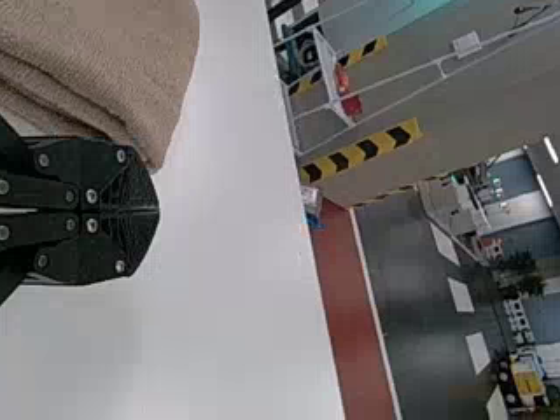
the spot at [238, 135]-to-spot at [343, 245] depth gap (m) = 2.5
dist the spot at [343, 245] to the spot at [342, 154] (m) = 0.9
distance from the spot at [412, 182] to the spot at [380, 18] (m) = 1.1
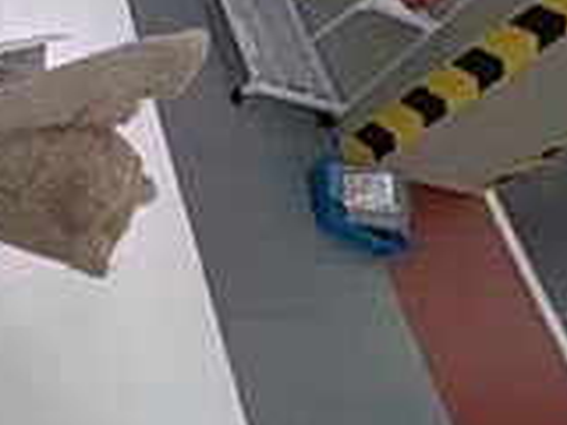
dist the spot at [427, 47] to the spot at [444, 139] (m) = 0.3
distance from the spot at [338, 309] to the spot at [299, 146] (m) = 0.5
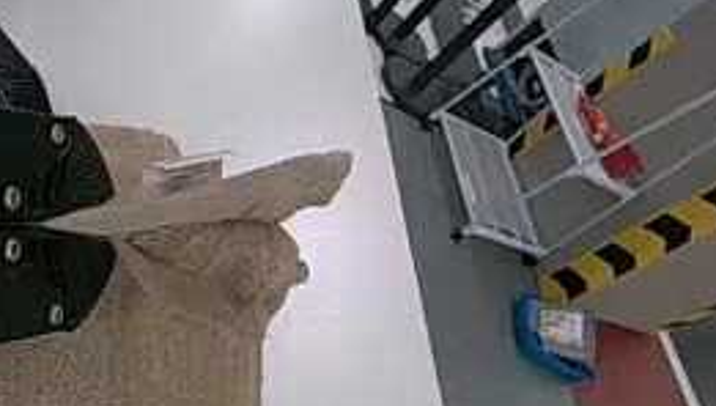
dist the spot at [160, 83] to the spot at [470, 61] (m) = 2.7
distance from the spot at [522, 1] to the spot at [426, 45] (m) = 1.6
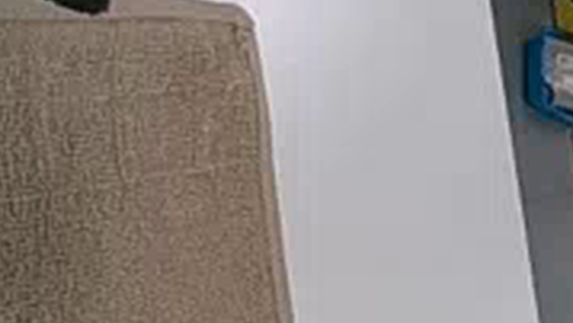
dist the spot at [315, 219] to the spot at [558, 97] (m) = 1.7
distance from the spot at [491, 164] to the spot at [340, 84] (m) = 0.1
